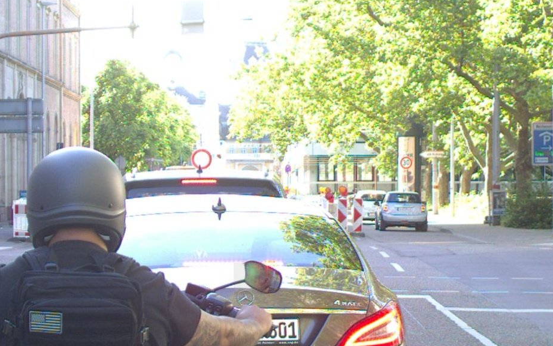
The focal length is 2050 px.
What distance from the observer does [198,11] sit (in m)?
52.0

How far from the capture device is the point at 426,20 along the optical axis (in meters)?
72.2

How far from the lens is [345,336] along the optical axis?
31.9ft

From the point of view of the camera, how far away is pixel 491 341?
19.8 metres

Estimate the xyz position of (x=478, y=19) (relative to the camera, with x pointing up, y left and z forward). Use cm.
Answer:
(531, -705, 7178)

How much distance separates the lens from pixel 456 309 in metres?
24.7

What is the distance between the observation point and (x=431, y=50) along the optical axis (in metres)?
73.2

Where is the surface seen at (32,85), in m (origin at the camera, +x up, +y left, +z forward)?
(3.12, 8.78, 73.93)

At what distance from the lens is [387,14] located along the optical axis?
7701 centimetres

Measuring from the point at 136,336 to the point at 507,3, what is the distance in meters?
53.3

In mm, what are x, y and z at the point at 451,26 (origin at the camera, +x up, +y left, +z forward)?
(4957, -5940, 69803)

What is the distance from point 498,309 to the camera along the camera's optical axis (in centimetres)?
2498

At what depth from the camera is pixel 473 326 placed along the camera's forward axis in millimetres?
21608
